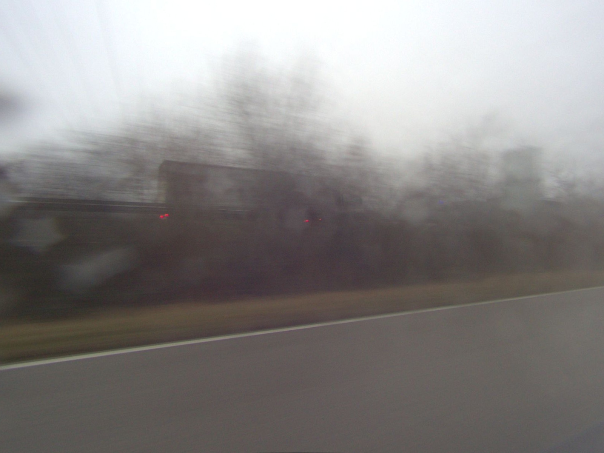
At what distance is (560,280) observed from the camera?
11051 mm

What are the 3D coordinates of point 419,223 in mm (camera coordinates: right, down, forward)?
(4605, -111, 14546)

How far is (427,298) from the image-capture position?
7.97 meters

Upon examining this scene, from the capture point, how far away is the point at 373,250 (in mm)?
13752

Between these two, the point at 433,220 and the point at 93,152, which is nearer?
the point at 93,152

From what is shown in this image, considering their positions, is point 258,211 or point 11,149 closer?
point 11,149

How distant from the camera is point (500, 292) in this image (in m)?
9.03

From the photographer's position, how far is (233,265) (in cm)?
999

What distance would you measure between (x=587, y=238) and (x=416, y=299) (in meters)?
19.5

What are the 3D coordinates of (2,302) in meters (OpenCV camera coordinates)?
(-6.37, 1.55, 7.89)

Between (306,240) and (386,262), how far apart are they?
3.95m

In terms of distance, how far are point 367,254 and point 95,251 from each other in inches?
369

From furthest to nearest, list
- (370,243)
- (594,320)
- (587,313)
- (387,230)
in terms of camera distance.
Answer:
(370,243) → (387,230) → (587,313) → (594,320)

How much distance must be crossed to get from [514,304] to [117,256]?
8.81 metres

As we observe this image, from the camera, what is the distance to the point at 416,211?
14.2m

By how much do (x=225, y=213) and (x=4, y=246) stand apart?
5.00 meters

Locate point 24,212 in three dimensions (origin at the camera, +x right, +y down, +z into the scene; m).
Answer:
(-6.87, -0.33, 9.18)

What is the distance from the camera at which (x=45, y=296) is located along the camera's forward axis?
8.10 meters

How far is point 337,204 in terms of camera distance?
13.5 meters

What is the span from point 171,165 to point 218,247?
2334 mm

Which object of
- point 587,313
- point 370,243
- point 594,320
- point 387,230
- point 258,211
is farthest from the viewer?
point 370,243

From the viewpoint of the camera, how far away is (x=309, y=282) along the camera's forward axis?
11195 millimetres
